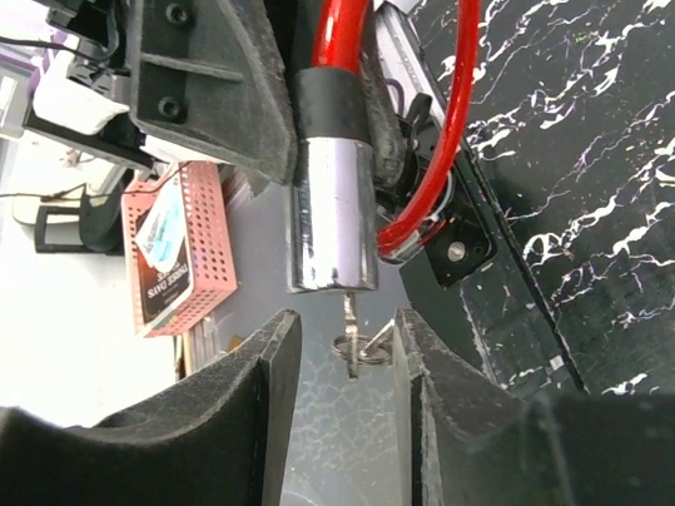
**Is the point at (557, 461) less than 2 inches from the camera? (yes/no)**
yes

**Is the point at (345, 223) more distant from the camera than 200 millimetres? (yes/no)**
no

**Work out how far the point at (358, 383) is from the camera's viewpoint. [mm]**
596

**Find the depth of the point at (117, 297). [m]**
2.527

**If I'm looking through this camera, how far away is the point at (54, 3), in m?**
0.241

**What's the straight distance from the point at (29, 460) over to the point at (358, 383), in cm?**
57.3

